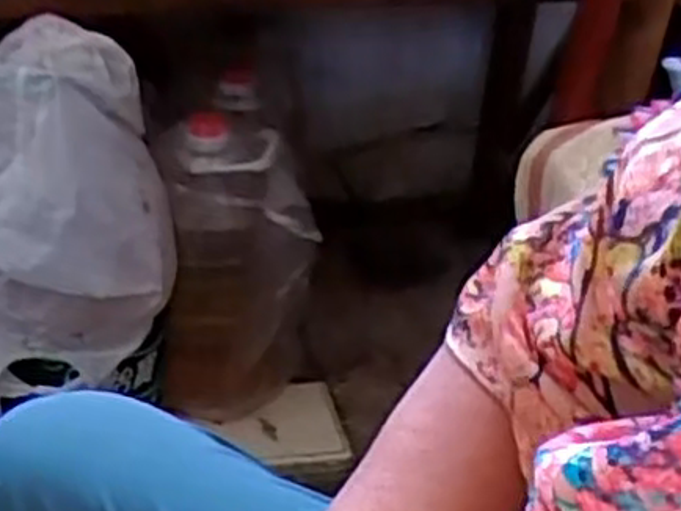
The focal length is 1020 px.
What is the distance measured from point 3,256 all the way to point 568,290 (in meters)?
0.685

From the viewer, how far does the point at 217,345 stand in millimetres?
1250

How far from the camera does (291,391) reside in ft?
4.246

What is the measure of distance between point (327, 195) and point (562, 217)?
1.274 m

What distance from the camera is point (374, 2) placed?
1083 millimetres

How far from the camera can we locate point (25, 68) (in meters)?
0.871

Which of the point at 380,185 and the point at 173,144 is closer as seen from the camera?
the point at 173,144

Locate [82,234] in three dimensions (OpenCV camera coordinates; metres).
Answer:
(-0.235, -0.020, 0.912)

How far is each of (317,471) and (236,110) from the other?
452mm

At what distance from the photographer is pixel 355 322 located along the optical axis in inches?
59.57

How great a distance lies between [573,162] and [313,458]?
46.8 cm

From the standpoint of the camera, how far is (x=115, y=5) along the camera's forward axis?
111.7 cm

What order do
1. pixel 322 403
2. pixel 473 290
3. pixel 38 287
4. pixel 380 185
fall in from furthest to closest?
pixel 380 185 → pixel 322 403 → pixel 38 287 → pixel 473 290

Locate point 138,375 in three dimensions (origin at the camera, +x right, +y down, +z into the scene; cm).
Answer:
(-21.1, 12.6, 104.6)

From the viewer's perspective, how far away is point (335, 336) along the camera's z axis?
59.31 inches

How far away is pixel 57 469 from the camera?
43.4 centimetres

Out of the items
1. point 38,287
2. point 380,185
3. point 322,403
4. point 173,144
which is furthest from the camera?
point 380,185

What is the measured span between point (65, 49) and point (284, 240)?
1.120ft

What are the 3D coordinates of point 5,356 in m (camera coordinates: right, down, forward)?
(-0.329, 0.099, 0.969)

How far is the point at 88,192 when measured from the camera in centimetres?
91.3

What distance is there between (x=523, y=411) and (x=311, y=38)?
109.2cm

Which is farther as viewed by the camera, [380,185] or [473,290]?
[380,185]
